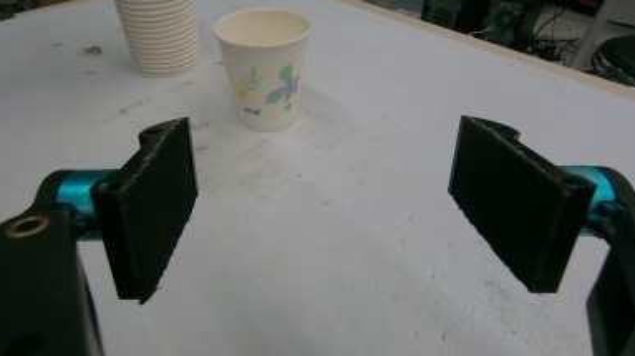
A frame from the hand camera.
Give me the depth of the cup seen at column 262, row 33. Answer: Maybe 30.2cm.
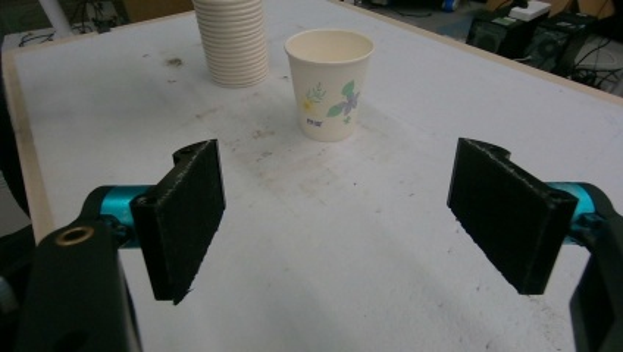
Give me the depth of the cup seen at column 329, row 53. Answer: Maybe 29.3cm.
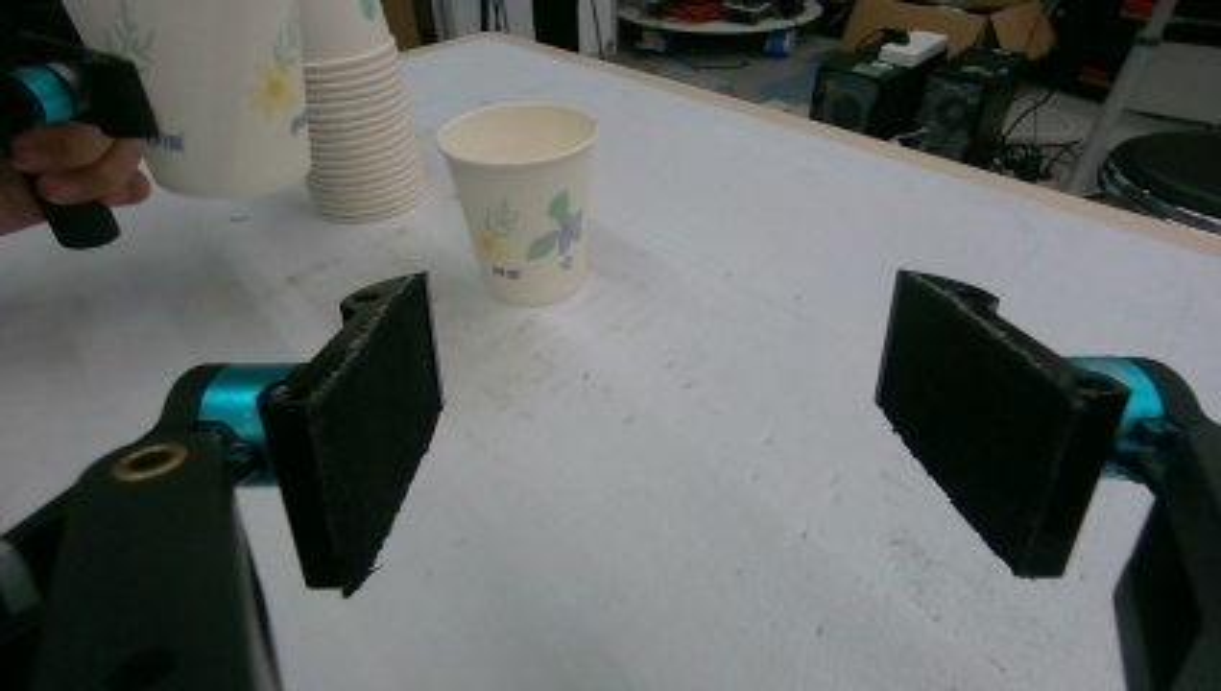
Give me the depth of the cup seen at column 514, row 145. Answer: Maybe 31.6cm.
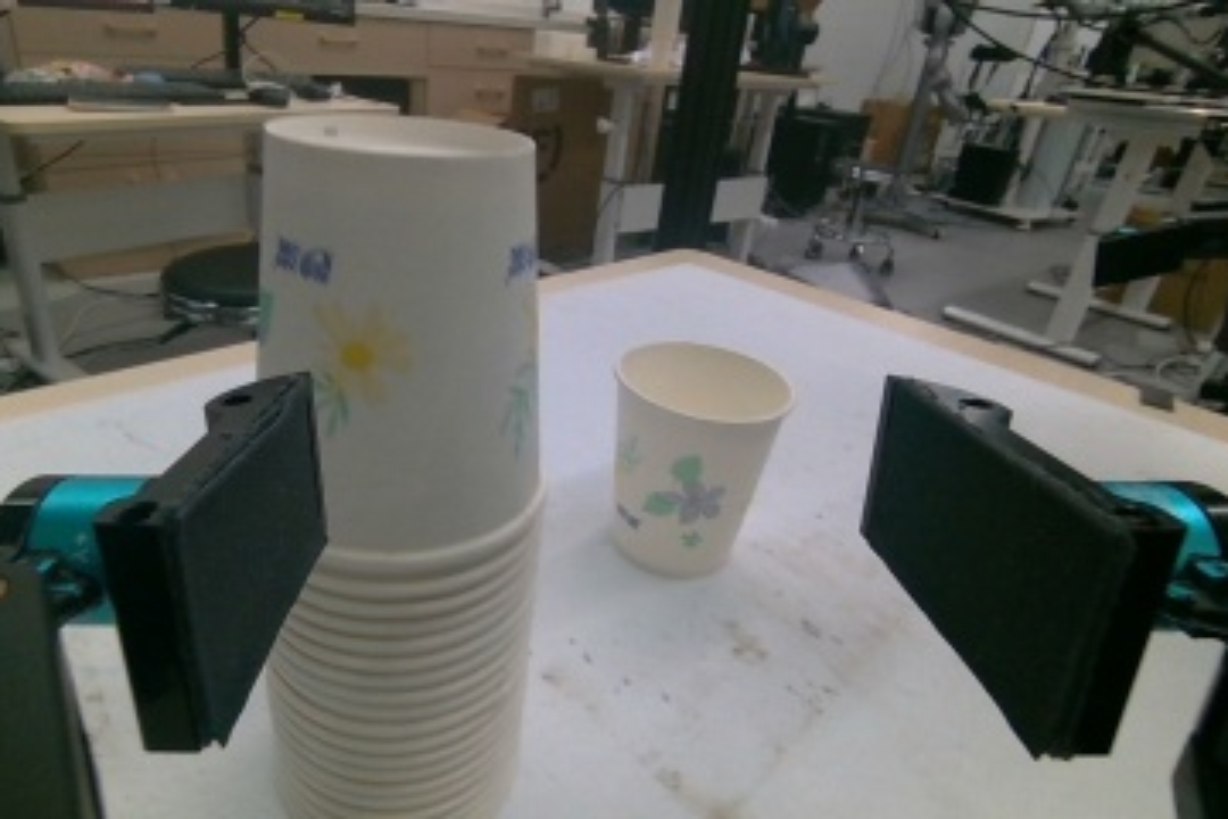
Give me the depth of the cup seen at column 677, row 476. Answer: Maybe 28.1cm.
